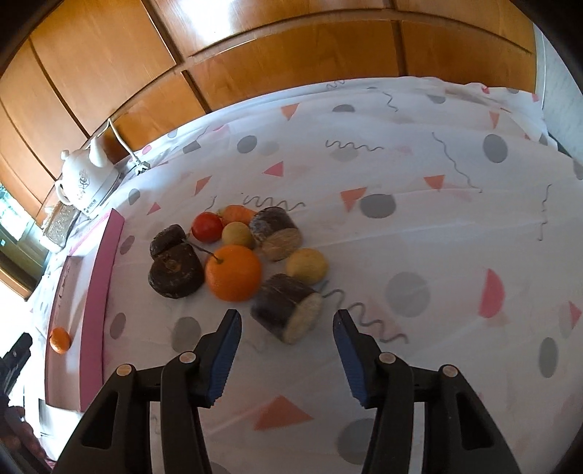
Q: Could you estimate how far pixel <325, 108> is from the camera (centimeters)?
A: It's 24.5 cm away.
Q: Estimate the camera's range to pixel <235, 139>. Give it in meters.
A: Close to 0.285 m.
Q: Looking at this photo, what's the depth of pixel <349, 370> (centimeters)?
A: It's about 7.5 cm away.
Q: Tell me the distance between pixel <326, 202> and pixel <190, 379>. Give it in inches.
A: Close to 6.6 in.
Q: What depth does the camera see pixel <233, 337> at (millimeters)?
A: 93 mm or so.
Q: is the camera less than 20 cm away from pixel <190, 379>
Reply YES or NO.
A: YES
